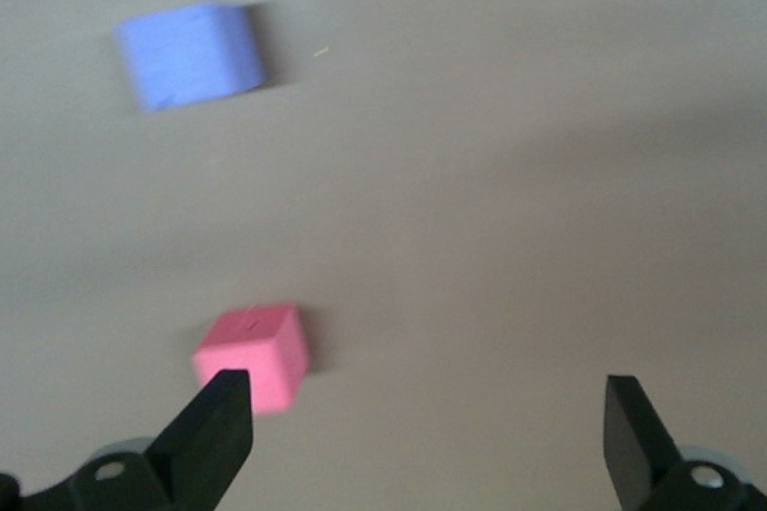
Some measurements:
- To line the tool tip up with the purple-blue block at [192, 54], do you move up or down in the image?
= up
- Estimate the left/right move needed to align the gripper with the red-pink block at [254, 355]. (Unit: inches)
= 5.8 to the left
- Is the red-pink block at [254, 355] still farther away than 7.8 inches along the line the tool tip is pointing?
= yep
